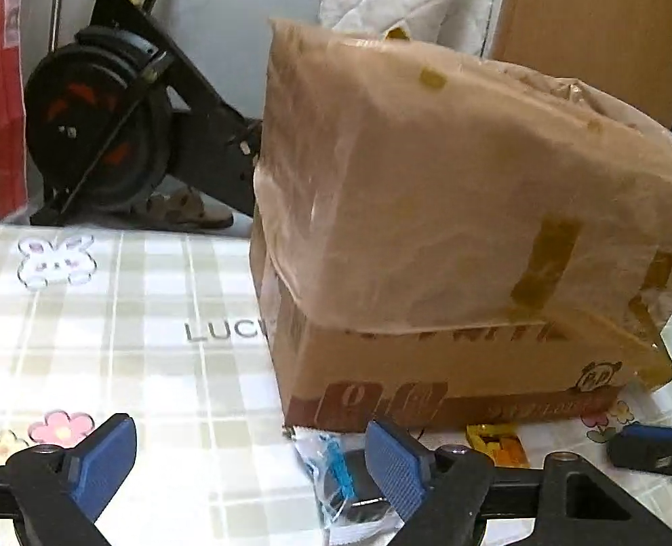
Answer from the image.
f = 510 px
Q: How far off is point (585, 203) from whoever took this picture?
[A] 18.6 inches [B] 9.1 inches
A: B
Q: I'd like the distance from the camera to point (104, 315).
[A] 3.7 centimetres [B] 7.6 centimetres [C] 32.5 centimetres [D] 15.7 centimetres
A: C
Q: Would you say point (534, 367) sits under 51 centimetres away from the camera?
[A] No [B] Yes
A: B
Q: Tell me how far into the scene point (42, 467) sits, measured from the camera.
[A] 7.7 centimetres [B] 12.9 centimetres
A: A
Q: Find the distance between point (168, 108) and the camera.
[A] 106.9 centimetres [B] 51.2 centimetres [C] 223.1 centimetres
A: A
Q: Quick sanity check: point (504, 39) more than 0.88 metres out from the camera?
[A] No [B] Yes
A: A
